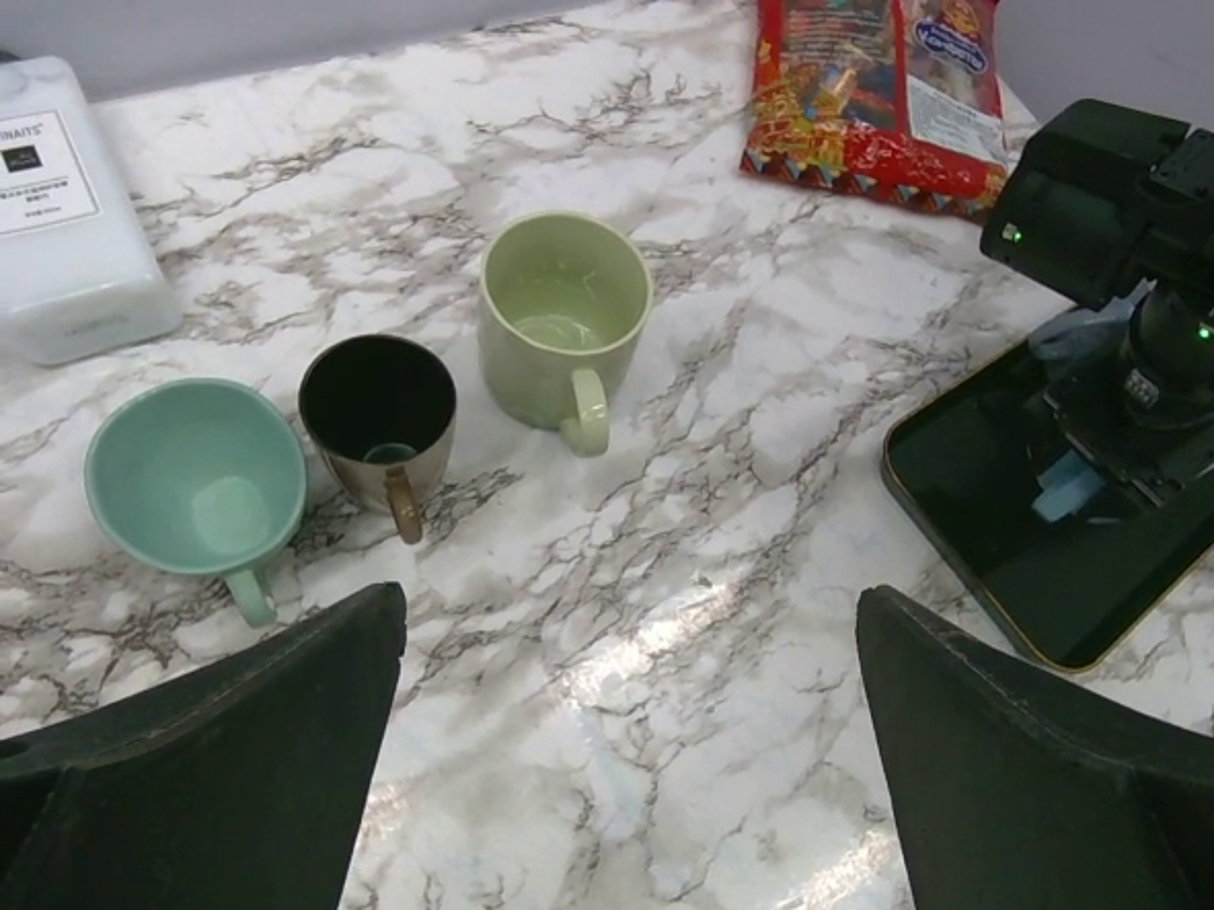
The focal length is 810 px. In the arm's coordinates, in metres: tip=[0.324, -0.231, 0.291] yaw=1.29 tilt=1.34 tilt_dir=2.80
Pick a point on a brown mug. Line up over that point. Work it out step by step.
Brown mug: at (376, 399)
Going straight down, the gripper lands at: (523, 783)
Gap right in the image ~ -0.088 m
Gap up in the image ~ 0.172 m
Image right, in the arm's axes = (cos(yaw), sin(yaw)) = (cos(1.29), sin(1.29)) = (0.277, 0.961)
Image up, in the arm's axes = (-sin(yaw), cos(yaw)) = (-0.961, 0.277)
Move = gap right * image right + gap up * image up = -0.088 * (0.277, 0.961) + 0.172 * (-0.961, 0.277) = (-0.190, -0.037) m
Goal = tip + move = (0.324, -0.231) + (-0.190, -0.037) = (0.134, -0.268) m
Length of the move = sqrt((-0.190)**2 + (-0.037)**2) = 0.194 m
Lined up to begin with (within 0.02 m)? 0.194 >= 0.02, so no
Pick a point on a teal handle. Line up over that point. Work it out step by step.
Teal handle: at (249, 586)
Going straight down, the gripper lands at: (523, 783)
Gap right in the image ~ -0.127 m
Gap up in the image ~ 0.071 m
Image right, in the arm's axes = (cos(yaw), sin(yaw)) = (cos(1.29), sin(1.29)) = (0.277, 0.961)
Image up, in the arm's axes = (-sin(yaw), cos(yaw)) = (-0.961, 0.277)
Move = gap right * image right + gap up * image up = -0.127 * (0.277, 0.961) + 0.071 * (-0.961, 0.277) = (-0.103, -0.102) m
Goal = tip + move = (0.324, -0.231) + (-0.103, -0.102) = (0.221, -0.333) m
Length of the move = sqrt((-0.103)**2 + (-0.102)**2) = 0.145 m
Lined up to begin with (within 0.02 m)? 0.145 >= 0.02, so no
